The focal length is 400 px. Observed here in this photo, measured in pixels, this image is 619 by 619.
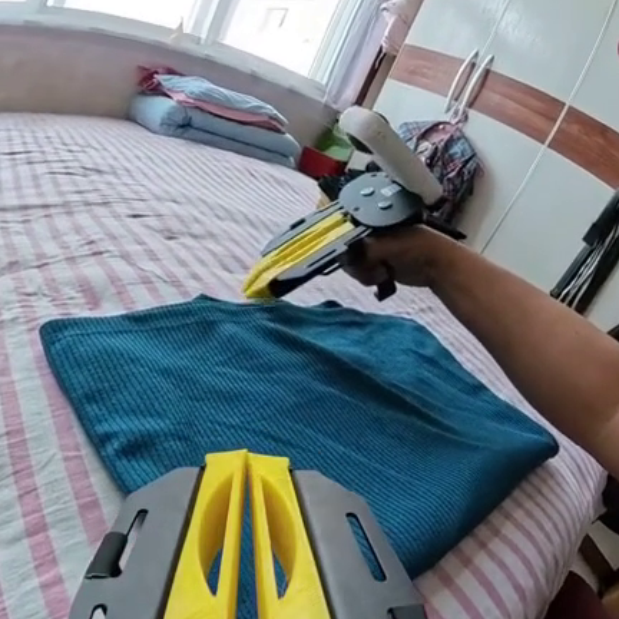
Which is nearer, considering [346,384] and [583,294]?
[346,384]

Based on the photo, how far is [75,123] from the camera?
4.601 ft

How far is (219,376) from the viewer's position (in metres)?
0.379

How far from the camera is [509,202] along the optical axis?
1943 millimetres

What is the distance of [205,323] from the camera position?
0.441 metres

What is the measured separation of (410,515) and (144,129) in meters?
1.828

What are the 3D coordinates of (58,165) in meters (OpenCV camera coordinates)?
(-0.554, -0.382, 0.835)

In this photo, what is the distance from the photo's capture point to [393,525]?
10.93 inches

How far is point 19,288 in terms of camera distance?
40.4cm

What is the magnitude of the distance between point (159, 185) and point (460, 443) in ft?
2.753

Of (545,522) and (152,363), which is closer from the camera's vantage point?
(152,363)

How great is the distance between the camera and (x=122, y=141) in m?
1.281

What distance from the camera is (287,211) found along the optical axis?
1143mm

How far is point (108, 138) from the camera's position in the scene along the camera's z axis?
4.144 ft

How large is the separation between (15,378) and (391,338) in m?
0.520

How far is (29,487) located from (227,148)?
1.750 meters

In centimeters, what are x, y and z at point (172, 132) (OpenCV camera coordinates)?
(-52.3, -76.9, 160.7)

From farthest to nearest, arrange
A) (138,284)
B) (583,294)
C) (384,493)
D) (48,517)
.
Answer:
(583,294)
(138,284)
(384,493)
(48,517)

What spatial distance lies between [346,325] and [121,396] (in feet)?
1.181

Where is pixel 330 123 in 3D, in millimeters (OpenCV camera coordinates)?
(173, -1290, 2765)

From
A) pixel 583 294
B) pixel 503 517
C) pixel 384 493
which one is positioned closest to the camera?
pixel 384 493

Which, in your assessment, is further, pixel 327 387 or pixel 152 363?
pixel 327 387

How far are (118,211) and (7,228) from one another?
0.692ft
